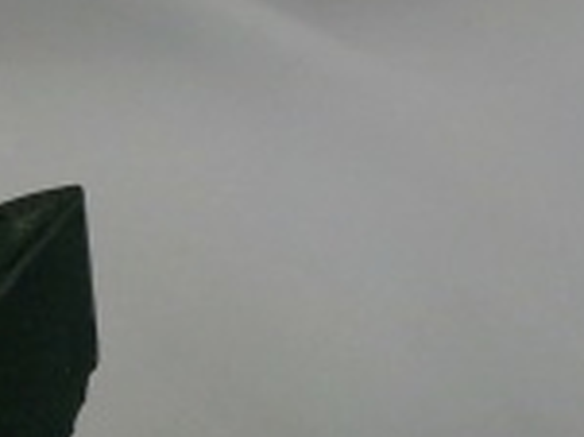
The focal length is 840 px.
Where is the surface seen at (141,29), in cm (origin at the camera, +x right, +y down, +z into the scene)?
(-5.2, -6.6, 29.2)

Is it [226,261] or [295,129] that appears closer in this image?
[226,261]

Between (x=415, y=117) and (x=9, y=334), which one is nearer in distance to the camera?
(x=9, y=334)

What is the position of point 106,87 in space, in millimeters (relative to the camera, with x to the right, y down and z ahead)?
(-59, -42, 272)

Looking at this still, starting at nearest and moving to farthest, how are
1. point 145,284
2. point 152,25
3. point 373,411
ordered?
point 373,411 → point 145,284 → point 152,25

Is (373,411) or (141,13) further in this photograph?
(141,13)

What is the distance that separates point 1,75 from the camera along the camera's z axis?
277mm

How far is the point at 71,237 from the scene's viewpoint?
9.1 cm

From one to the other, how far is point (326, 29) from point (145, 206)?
0.097m

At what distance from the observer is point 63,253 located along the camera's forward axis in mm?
89

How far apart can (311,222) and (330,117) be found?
4.3 cm

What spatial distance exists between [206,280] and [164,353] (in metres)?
0.023

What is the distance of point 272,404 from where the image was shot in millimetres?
195

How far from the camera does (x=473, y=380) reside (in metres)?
0.196

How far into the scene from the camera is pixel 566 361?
19.9 cm

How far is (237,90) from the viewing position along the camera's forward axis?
269 millimetres

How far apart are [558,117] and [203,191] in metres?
0.111

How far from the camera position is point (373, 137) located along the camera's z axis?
0.827 feet

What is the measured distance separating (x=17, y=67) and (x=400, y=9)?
0.432 feet

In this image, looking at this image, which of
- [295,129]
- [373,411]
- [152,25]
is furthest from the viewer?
[152,25]

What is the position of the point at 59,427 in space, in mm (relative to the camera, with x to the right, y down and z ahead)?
(-23, 21, 88)

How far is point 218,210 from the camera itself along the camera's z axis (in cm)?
23.5

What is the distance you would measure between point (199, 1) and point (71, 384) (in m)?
0.232
